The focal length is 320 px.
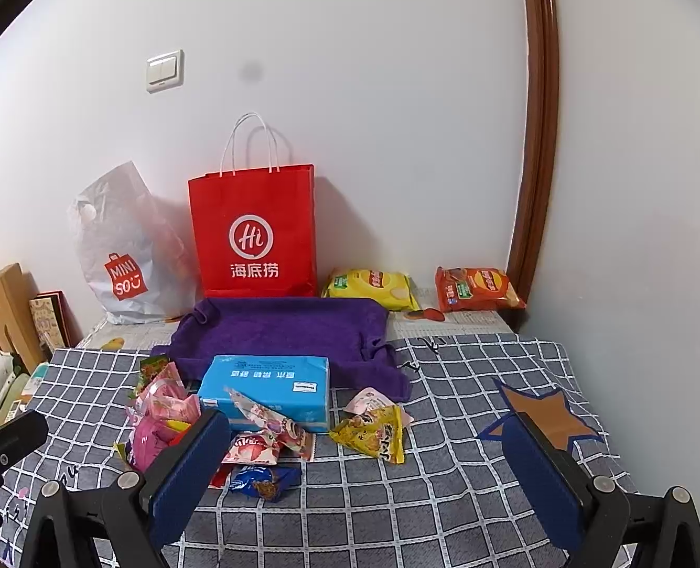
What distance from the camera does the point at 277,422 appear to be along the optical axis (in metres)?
0.31

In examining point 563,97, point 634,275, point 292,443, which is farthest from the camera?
point 563,97

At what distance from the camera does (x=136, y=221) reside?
19.19 inches

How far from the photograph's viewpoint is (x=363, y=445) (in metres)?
0.31

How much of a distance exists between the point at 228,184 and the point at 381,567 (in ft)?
1.90

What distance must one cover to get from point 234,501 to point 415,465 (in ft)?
0.65

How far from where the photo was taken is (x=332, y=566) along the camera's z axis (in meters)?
0.20

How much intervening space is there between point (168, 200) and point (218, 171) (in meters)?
0.14

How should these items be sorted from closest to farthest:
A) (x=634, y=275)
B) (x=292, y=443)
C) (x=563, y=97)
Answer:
(x=292, y=443), (x=634, y=275), (x=563, y=97)

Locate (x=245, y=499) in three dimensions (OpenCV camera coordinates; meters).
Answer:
(-0.107, 0.206, 0.253)

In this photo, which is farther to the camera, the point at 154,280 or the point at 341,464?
the point at 154,280

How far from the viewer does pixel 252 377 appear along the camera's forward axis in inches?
14.02

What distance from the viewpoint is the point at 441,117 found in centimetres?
58.6

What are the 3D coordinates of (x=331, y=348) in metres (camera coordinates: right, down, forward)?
(-0.029, 0.101, 0.504)

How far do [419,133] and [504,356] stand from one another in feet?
1.50

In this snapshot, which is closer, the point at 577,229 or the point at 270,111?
the point at 577,229

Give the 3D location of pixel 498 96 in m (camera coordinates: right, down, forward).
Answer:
(0.310, -0.416, 0.561)

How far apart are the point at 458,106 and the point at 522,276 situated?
0.42 meters

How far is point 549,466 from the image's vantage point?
0.07 meters

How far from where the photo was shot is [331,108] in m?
0.57

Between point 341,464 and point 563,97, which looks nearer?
point 341,464

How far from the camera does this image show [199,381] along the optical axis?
42.2cm

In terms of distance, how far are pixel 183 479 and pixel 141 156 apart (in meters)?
0.74
